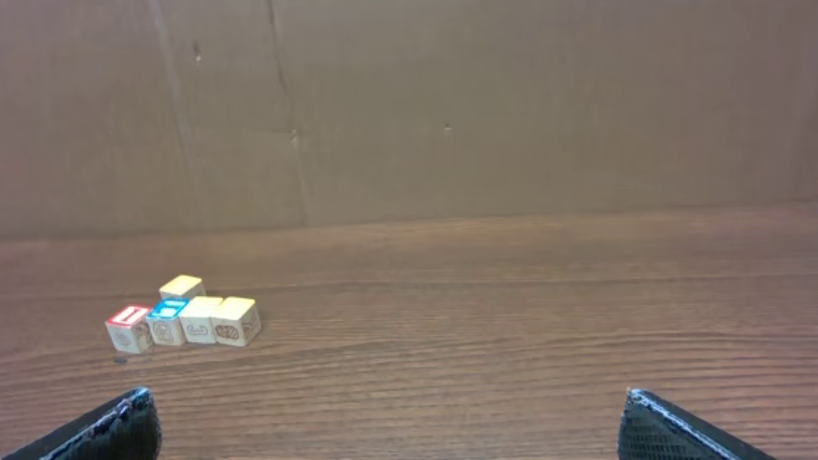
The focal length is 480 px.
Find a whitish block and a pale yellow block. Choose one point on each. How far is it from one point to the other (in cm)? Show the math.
Whitish block: at (127, 325), depth: about 41.3 cm
Pale yellow block: at (195, 314), depth: about 41.9 cm
Difference in the image plane: about 5.8 cm
Depth difference = 41.9 - 41.3 = 0.6 cm
Distance = sqrt(difference in the image plane^2 + depth difference^2) = sqrt(5.8^2 + 0.6^2) = 5.8 cm
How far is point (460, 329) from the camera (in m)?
0.41
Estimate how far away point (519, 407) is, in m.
0.33
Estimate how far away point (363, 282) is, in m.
0.50
